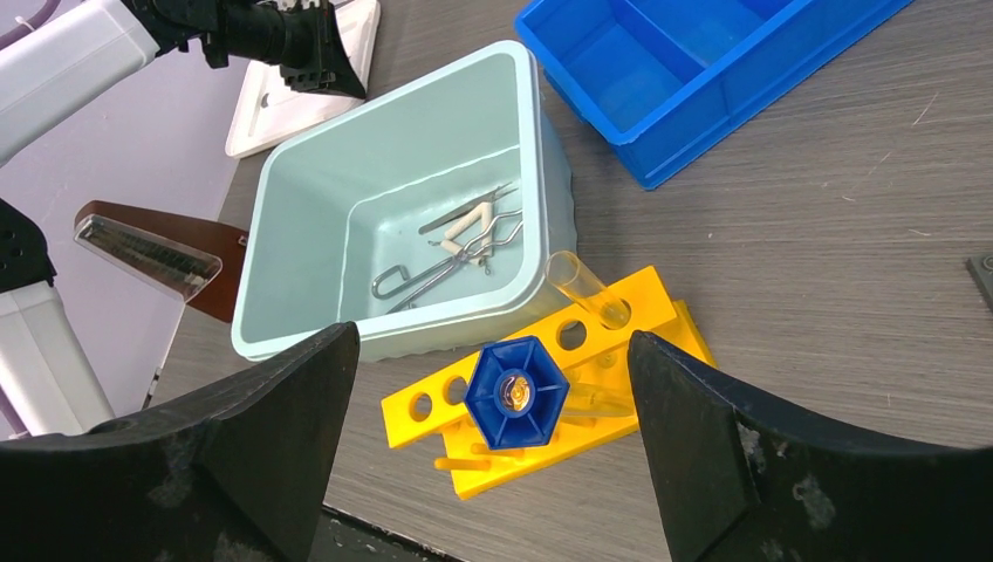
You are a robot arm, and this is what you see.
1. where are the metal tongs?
in the pale teal tub
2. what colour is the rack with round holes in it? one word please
yellow
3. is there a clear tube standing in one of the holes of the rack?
yes, a clear tube is sitting in one of the holes.
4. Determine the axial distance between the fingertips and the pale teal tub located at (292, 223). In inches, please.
11.0 in
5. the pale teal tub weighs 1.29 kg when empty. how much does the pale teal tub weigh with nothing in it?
1.29 kg
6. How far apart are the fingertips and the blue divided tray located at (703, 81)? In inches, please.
11.8 in
